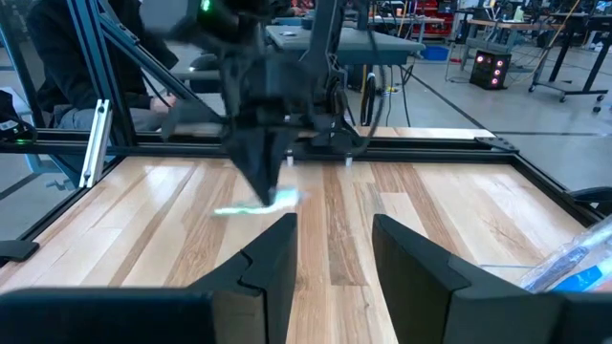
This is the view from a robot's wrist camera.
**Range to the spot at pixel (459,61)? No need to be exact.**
It's about 512 cm away.

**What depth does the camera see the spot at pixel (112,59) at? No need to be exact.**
The depth is 49 cm.

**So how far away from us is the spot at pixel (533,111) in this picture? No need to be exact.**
I'd say 363 cm.

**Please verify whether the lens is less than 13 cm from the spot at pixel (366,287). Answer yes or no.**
no

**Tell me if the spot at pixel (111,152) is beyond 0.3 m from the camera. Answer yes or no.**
yes

